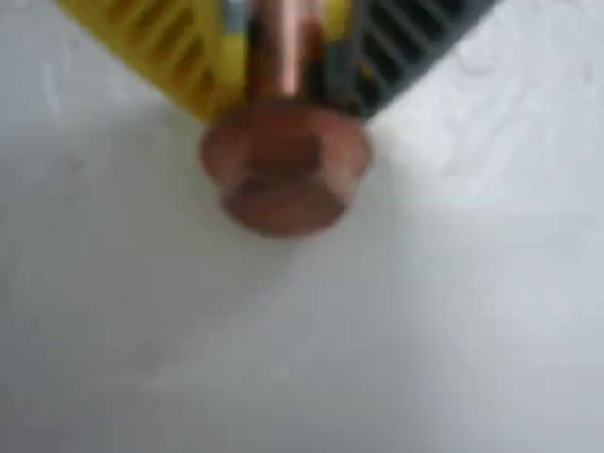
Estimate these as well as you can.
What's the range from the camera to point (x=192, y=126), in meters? 0.109
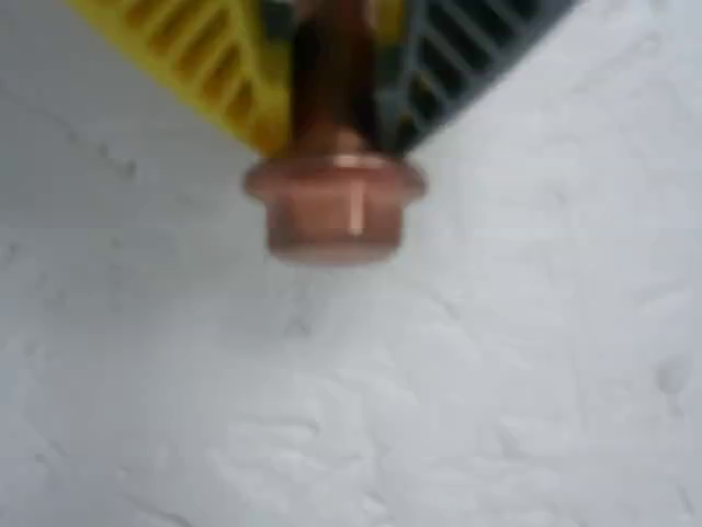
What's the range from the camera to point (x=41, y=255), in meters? 0.152
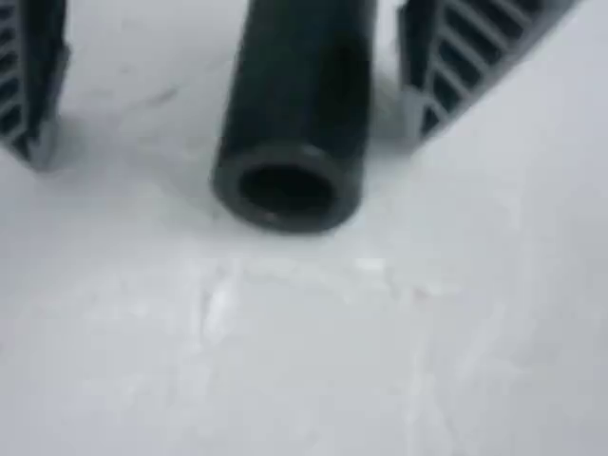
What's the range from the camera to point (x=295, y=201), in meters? 0.112
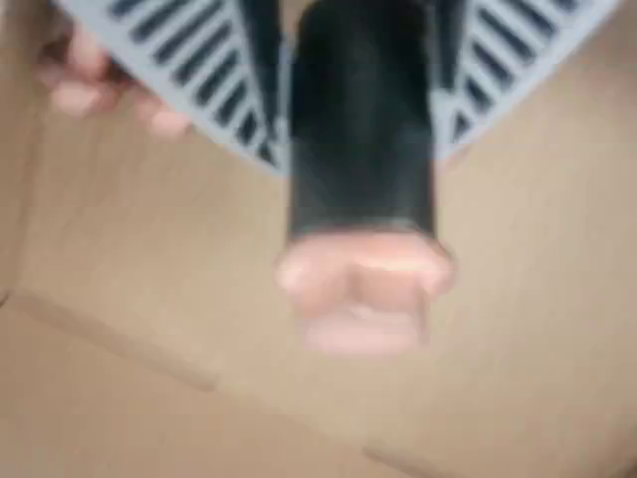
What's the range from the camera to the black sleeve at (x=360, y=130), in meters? 0.101
